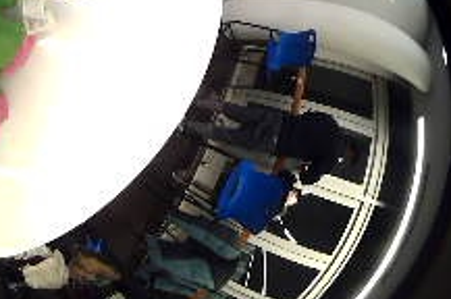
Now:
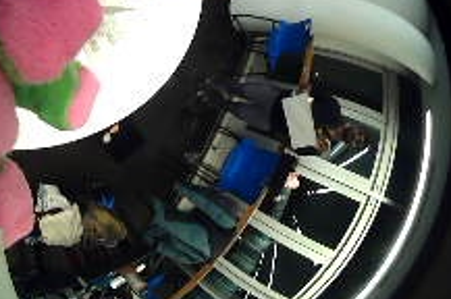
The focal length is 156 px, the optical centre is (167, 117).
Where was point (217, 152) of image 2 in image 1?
[206, 167]
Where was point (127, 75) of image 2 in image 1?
[115, 133]
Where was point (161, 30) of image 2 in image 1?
[172, 42]
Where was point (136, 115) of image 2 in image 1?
hidden
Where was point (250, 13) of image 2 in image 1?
[247, 20]
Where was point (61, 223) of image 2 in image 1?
[45, 272]
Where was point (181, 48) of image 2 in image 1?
[198, 73]
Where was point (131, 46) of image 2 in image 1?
[122, 76]
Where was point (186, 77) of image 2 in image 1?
hidden
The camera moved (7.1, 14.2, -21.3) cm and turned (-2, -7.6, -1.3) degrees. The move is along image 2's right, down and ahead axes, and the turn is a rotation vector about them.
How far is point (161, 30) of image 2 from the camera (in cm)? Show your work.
Match in image 1: (172, 42)
Lens distortion: too large to triangulate
Depth by eye ≈ 48.5 cm
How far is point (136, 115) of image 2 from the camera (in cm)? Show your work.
Match in image 1: hidden, so can't triangulate
Depth by eye ≈ 141.5 cm
